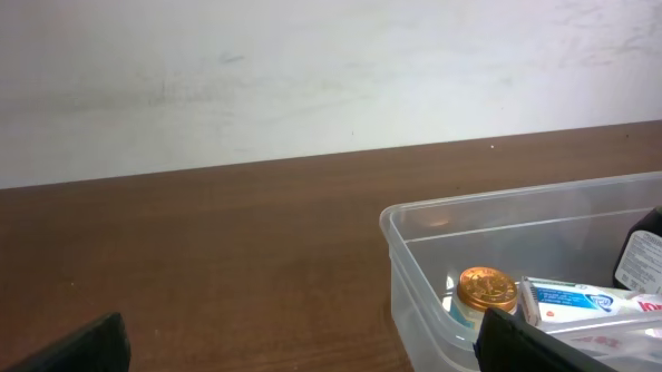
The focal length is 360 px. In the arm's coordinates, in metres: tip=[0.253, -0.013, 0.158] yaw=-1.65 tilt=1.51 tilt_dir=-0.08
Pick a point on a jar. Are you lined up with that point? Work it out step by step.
Jar: at (485, 291)
Going straight down, the gripper lands: below the image
Offset right in the image ≈ 0.122 m
Offset up in the image ≈ 0.127 m
Image right, in the arm's axes = (cos(yaw), sin(yaw)) = (cos(-1.65), sin(-1.65)) = (-0.079, -0.997)
Image up, in the arm's axes = (-sin(yaw), cos(yaw)) = (0.997, -0.079)
Move = offset right * image right + offset up * image up = 0.122 * (-0.079, -0.997) + 0.127 * (0.997, -0.079) = (0.117, -0.132) m
New position = tip + move = (0.253, -0.013) + (0.117, -0.132) = (0.370, -0.145) m
Length of the move = sqrt(0.117^2 + (-0.132)^2) = 0.176 m
Lined up (within 0.02 m)? 0.176 >= 0.02, so no
